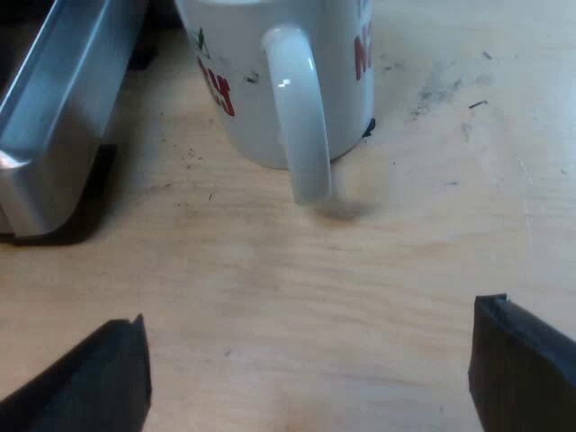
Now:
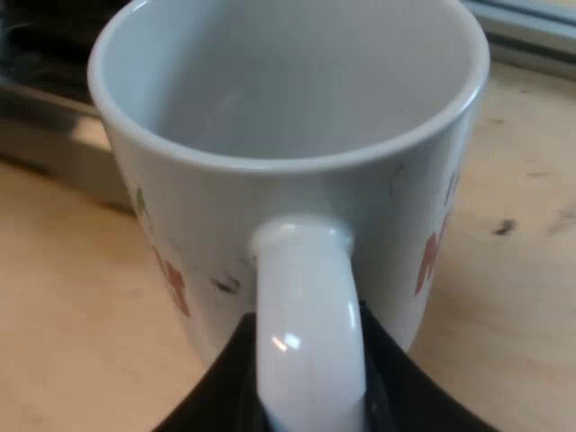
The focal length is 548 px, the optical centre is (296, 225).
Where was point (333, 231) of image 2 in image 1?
moved
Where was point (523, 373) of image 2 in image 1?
[424, 242]
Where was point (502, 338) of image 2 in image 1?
[396, 217]
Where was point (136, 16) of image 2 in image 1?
out of view
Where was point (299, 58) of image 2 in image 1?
out of view
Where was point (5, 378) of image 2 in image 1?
out of view
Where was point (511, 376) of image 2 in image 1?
[413, 248]
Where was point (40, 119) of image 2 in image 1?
out of view
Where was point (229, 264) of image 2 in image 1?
moved
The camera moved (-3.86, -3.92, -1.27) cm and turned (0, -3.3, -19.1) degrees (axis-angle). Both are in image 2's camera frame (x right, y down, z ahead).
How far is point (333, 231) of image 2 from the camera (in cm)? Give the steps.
Same point in image 1: it moved, so can't triangulate
Depth by eye ≈ 9.7 cm
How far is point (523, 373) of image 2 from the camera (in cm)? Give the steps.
Same point in image 1: (424, 242)
Lens distortion: small
Without the rotation = (424, 242) rotated by (0, 3.3, 19.1) degrees = (444, 289)
Disparity in y = 289 - 373 = -84 px
Pixels from centre = 289 - 225 = 64 px
Depth = (focal length * move down - pixels from centre * move ahead) / disparity = (548 * (-3.92) - 64 * (-1.27)) / (-84) = (-2148.16 - (-81.28)) / (-84) = -2066.88 / (-84) = 24.6 cm
